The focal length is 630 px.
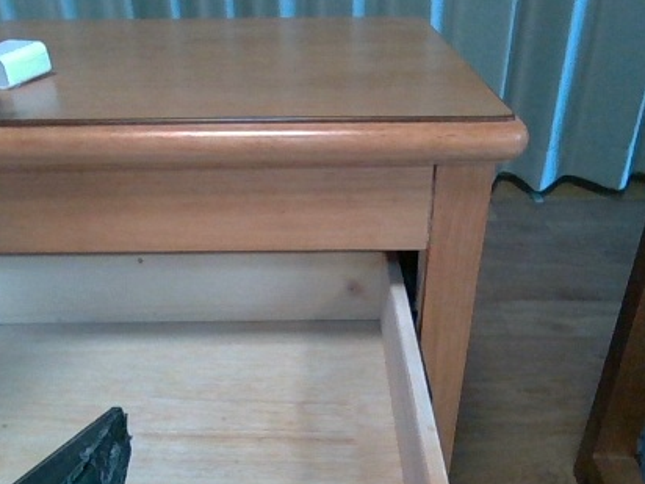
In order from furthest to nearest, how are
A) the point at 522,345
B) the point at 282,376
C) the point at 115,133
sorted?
the point at 522,345, the point at 282,376, the point at 115,133

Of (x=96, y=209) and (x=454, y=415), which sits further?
(x=454, y=415)

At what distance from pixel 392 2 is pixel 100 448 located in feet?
4.764

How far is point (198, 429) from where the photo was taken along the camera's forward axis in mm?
420

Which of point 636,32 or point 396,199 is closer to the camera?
point 396,199

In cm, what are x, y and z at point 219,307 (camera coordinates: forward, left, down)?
(51.8, 8.6, 5.5)

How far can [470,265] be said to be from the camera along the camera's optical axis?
426 millimetres

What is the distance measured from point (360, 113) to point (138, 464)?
26.3 centimetres

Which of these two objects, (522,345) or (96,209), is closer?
(96,209)

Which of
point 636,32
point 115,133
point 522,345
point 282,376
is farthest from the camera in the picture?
point 636,32

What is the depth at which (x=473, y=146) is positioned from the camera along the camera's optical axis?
375 millimetres

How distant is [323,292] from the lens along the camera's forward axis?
0.511m

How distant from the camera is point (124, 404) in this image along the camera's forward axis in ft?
1.448

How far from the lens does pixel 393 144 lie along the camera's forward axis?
37.4 cm

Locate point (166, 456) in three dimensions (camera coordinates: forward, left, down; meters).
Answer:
(0.399, 0.102, 0.141)

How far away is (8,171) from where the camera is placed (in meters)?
0.387

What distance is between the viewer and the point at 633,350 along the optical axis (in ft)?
2.108

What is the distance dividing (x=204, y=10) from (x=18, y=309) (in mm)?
1058

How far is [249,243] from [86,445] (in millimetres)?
332

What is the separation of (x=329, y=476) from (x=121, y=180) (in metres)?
0.227

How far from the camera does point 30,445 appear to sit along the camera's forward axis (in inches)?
16.02

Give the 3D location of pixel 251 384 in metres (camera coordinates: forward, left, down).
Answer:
(0.458, 0.053, 0.106)

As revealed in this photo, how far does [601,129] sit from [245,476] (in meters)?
1.416
